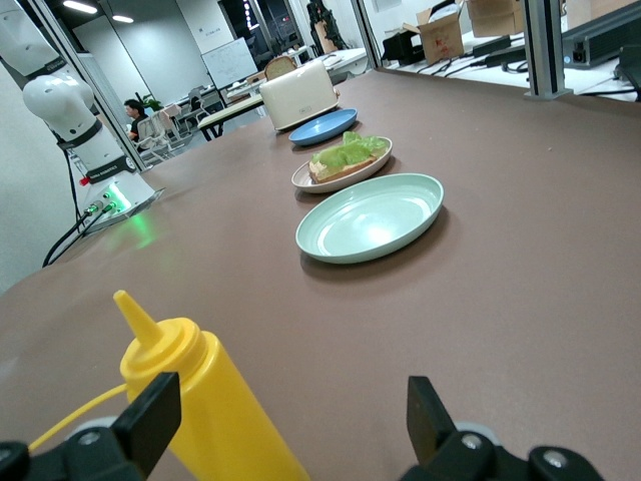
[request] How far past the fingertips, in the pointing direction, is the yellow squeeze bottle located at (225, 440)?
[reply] 0.016 meters.
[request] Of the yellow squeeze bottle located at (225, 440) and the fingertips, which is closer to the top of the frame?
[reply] The fingertips.
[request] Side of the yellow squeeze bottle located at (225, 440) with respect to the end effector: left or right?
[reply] Left.
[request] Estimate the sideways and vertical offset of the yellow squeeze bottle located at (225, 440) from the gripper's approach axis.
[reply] 0.035 meters left, 0.037 meters down.
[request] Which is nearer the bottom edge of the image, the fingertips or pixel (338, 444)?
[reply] Pixel (338, 444).
